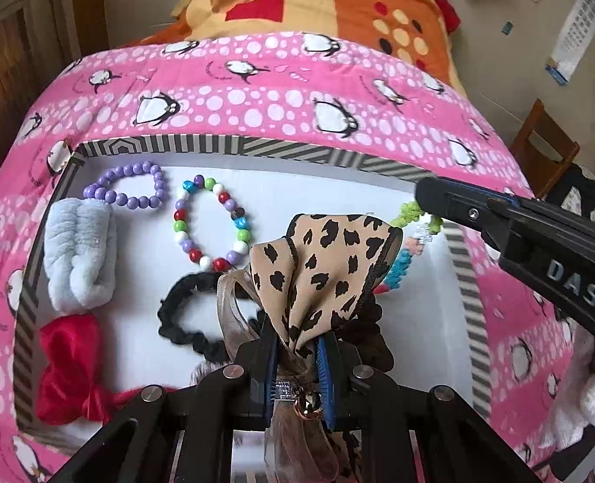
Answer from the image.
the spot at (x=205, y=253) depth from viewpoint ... 7 inches.
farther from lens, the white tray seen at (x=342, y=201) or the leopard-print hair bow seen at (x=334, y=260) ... The white tray.
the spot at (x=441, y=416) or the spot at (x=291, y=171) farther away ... The spot at (x=291, y=171).
